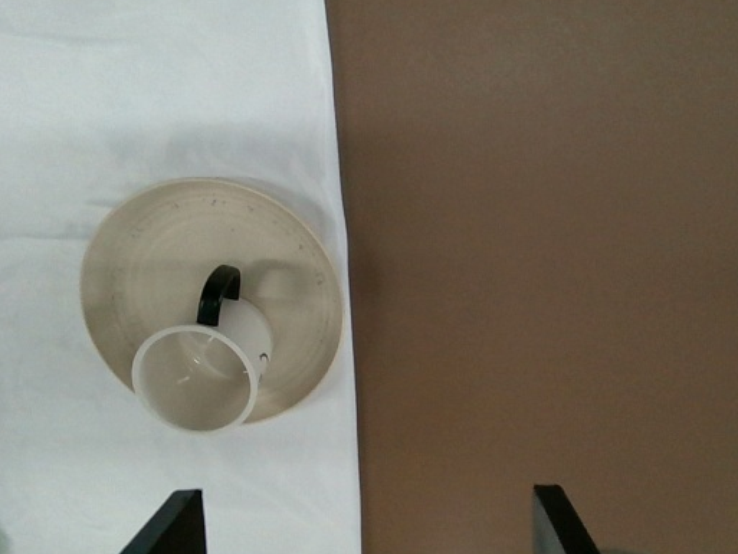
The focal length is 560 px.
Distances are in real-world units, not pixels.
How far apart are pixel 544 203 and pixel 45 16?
1.401 feet

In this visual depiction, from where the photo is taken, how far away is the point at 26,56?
0.465m

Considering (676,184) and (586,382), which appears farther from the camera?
(586,382)

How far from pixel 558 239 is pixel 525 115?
4.33 inches

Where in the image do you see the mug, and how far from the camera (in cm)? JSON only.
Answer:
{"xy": [199, 374], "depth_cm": 52.1}

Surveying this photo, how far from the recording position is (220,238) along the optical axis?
493 mm

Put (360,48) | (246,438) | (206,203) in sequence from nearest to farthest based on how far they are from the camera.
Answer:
(360,48) < (206,203) < (246,438)

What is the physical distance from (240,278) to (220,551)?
32.0 centimetres

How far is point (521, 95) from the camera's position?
1.472ft

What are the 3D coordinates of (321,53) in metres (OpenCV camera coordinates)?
(-0.037, -0.176, 0.448)

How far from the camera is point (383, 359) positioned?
524mm

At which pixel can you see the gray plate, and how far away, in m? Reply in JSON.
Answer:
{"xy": [160, 246], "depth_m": 0.498}

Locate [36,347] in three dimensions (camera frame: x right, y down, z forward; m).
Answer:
(-0.312, 0.067, 0.541)

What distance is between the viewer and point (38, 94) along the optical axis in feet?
1.550

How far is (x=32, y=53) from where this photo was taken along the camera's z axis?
464 mm

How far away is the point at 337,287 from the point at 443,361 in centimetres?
12.5

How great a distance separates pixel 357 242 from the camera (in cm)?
49.4

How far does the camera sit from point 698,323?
494mm

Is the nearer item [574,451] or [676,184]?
[676,184]
